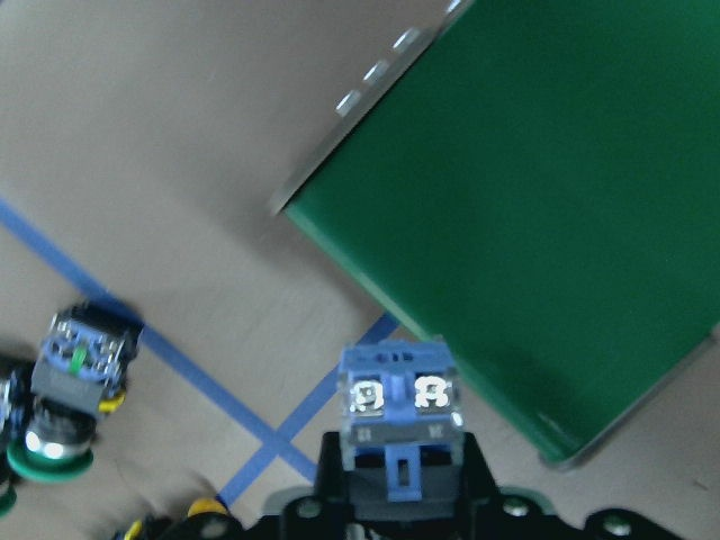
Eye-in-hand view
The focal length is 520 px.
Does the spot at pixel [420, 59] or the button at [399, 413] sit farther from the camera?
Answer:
the spot at pixel [420, 59]
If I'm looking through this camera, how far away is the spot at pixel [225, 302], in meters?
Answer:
0.264 m
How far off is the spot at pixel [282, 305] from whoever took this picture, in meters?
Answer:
0.265 m
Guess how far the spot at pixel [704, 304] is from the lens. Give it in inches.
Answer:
7.6 in
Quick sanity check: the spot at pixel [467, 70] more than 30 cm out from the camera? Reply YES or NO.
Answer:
NO
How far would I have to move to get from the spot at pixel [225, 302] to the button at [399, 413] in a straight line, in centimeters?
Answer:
16.0 cm
